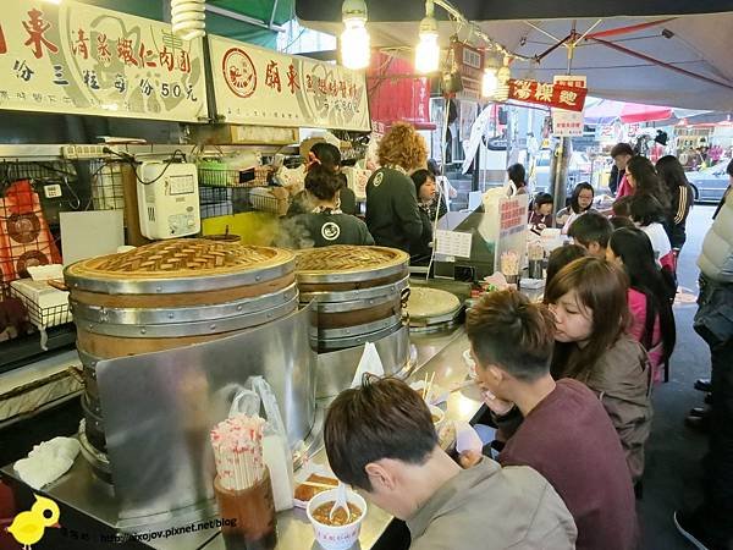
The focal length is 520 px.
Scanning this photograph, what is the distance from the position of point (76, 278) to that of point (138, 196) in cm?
167

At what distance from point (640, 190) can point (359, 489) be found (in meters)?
4.13

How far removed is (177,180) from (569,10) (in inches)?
100

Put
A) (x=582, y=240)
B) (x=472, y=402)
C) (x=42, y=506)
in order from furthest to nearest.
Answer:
(x=582, y=240) > (x=472, y=402) > (x=42, y=506)

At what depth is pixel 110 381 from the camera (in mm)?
1069

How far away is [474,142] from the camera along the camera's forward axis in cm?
898

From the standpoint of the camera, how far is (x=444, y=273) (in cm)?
308

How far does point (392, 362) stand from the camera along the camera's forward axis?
1885 mm

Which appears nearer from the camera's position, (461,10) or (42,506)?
(42,506)

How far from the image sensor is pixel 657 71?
7.21m

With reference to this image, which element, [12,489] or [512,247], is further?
[512,247]

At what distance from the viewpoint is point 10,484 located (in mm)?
1403

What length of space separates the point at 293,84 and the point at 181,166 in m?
1.75

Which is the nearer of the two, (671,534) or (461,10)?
(671,534)

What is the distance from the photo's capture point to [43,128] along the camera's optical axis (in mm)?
3299

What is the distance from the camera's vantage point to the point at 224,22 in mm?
5598

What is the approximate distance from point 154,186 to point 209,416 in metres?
1.84

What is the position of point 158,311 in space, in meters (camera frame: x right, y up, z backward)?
(-0.47, -0.08, -1.18)

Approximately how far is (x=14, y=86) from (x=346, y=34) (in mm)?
1575

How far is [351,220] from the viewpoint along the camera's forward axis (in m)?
2.65

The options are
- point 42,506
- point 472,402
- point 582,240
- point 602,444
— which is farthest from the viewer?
point 582,240

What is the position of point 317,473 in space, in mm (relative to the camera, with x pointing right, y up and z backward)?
(-131, -526, -1379)

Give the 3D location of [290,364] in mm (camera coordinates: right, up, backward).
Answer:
(-202, -238, -1379)
